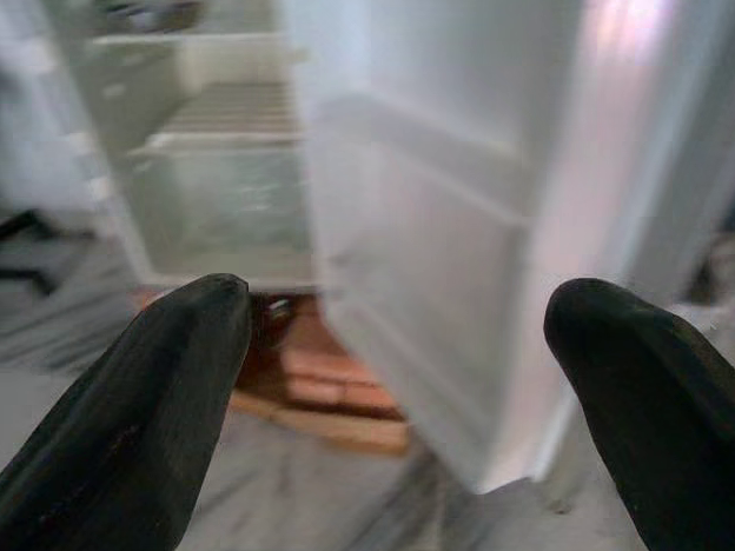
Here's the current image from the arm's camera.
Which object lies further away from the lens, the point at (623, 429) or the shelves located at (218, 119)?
Looks like the shelves located at (218, 119).
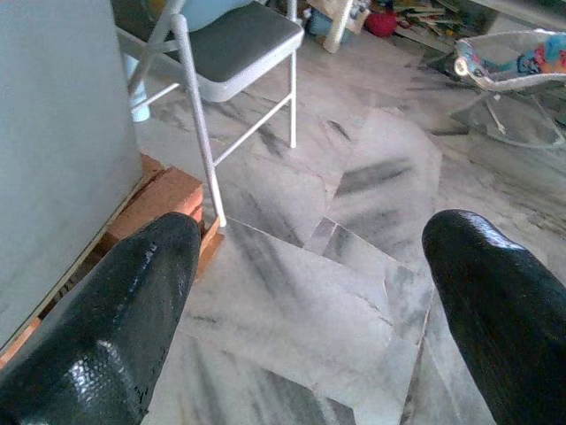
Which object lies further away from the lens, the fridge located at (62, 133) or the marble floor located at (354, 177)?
Looks like the marble floor.
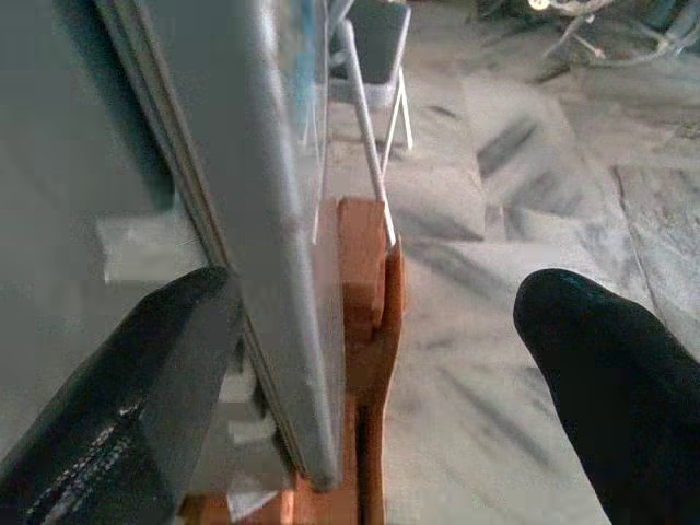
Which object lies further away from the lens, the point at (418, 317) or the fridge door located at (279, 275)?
Looks like the point at (418, 317).
